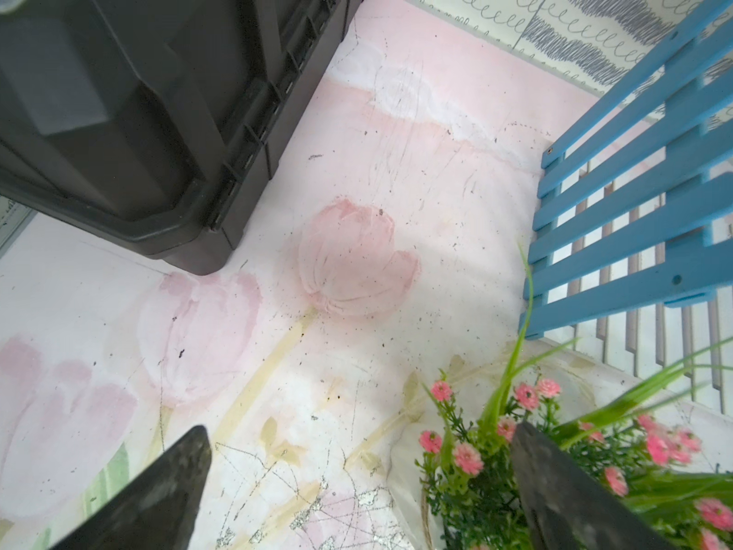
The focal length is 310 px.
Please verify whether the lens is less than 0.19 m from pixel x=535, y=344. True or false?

False.

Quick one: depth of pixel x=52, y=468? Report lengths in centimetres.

About 20.1 cm.

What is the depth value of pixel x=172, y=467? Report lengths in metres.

About 0.077 m.

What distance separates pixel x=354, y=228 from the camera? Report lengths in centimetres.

About 28.7 cm.

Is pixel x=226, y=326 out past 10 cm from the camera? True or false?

True.

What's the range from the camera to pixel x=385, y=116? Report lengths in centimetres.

About 32.9 cm.

